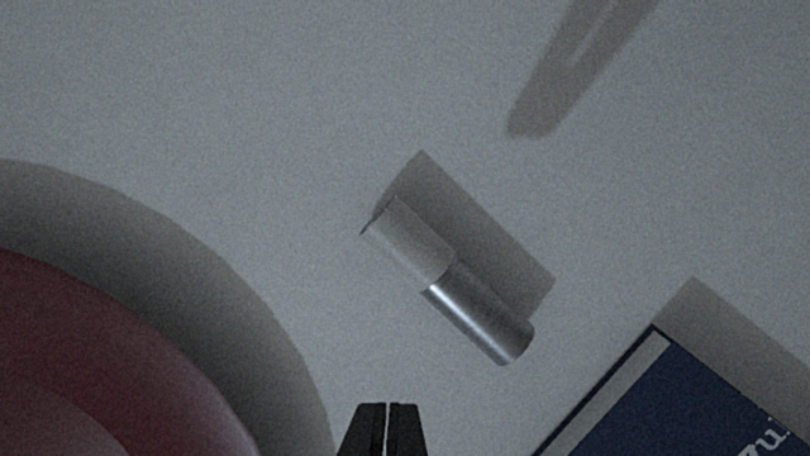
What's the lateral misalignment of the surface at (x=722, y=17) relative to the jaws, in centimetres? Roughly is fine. Right 10 centimetres.
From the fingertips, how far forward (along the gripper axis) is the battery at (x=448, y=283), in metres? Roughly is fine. 0.04 metres.
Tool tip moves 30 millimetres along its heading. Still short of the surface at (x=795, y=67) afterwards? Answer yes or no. Yes.
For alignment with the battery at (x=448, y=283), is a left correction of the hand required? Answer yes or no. No.
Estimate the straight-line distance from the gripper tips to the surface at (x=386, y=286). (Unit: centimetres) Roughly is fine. 6 centimetres.
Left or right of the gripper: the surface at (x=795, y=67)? Right.
